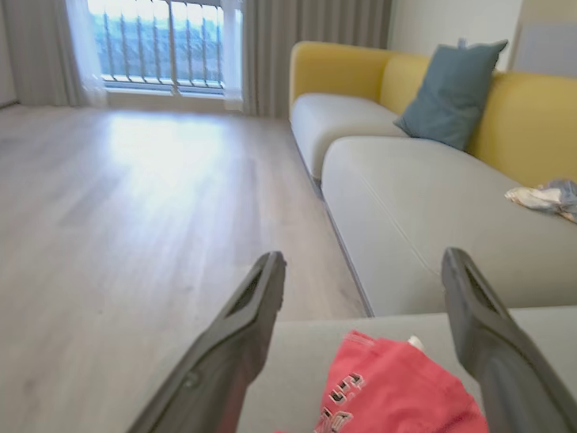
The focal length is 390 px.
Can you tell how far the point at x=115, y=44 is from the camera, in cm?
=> It's roughly 335.8 centimetres from the lens.
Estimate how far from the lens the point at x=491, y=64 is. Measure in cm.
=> Roughly 135.7 centimetres.
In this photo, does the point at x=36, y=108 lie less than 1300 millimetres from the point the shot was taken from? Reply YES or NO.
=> NO
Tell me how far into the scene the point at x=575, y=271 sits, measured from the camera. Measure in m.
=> About 0.685 metres.
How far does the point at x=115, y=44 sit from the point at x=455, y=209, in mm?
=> 3341 millimetres
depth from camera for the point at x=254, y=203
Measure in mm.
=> Looks like 1755 millimetres.
